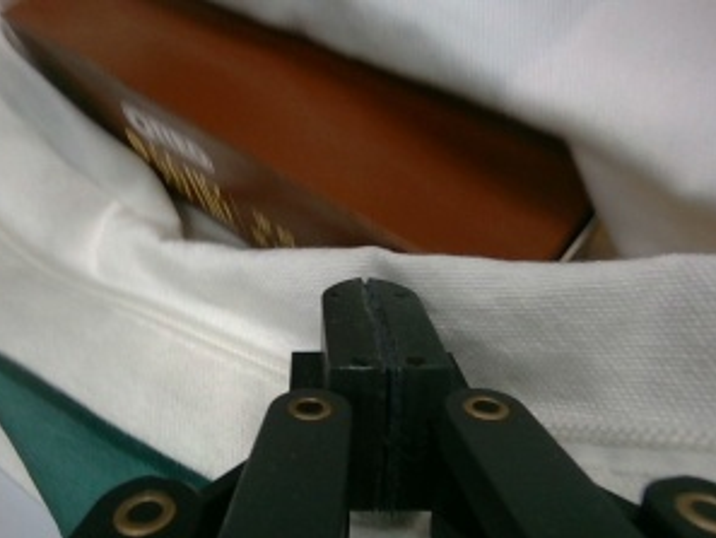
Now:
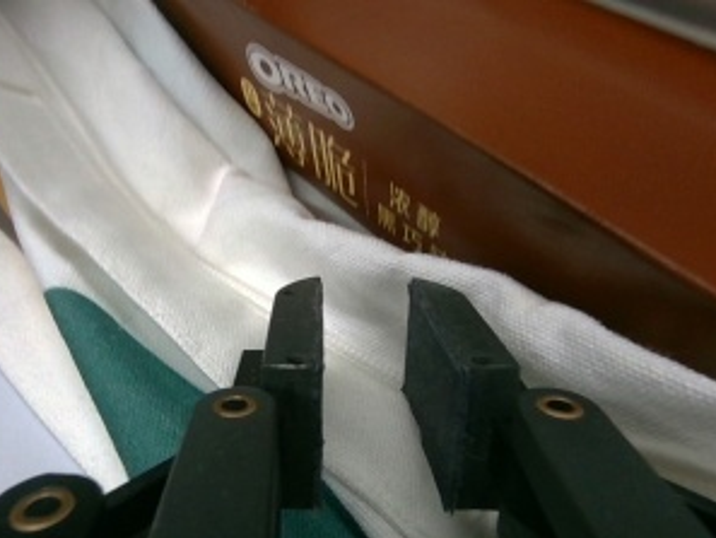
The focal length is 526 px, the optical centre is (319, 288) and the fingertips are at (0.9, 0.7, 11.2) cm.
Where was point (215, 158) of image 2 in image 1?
[101, 199]
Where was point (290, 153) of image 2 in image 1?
[178, 188]
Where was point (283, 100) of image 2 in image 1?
[160, 147]
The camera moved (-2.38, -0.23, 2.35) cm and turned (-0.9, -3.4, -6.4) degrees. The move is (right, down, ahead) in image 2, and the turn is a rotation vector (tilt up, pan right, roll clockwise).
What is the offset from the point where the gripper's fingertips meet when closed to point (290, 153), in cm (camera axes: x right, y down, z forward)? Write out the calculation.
In image 1: (178, 188)
Lens distortion: small
Corrected for the turn = (178, 188) rotated by (0.9, 3.4, 6.4) degrees = (223, 168)
Disparity in x = 223 - 290 = -67 px
Pixels from centre = 223 - 319 = -96 px
Depth = (focal length * move right - pixels from centre * move ahead) / disparity = (526 * (-2.38) - (-96) * 2.35) / (-67) = (-1251.88 - (-225.6)) / (-67) = -1026.28 / (-67) = 15.3 cm
Right of the camera = (x - centre x) * depth / focal length = (290 - 319) * 15.3 / 526 = -0.8 cm
Down from the camera = (y - centre y) * depth / focal length = (153 - 288) * 15.3 / 526 = -3.9 cm
From the fingertips = (right, down, depth) - fingertips = (-0.8, -3.9, 15.3) - (0.9, 0.7, 11.2) = (-1.7, -4.6, 4.1) cm
Between the fingers? no
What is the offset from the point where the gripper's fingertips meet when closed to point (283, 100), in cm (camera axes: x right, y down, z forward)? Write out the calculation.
In image 1: (160, 147)
Lens distortion: small
Corrected for the turn = (160, 147) rotated by (0.9, 3.4, 6.4) degrees = (210, 125)
Disparity in x = 210 - 283 = -73 px
Pixels from centre = 210 - 319 = -109 px
Depth = (focal length * move right - pixels from centre * move ahead) / disparity = (526 * (-2.38) - (-109) * 2.35) / (-73) = (-1251.88 - (-256.15)) / (-73) = -995.73 / (-73) = 13.6 cm
Right of the camera = (x - centre x) * depth / focal length = (283 - 319) * 13.6 / 526 = -0.9 cm
Down from the camera = (y - centre y) * depth / focal length = (100 - 288) * 13.6 / 526 = -4.9 cm
From the fingertips = (right, down, depth) - fingertips = (-0.9, -4.9, 13.6) - (0.9, 0.7, 11.2) = (-1.8, -5.6, 2.4) cm
Between the fingers? no
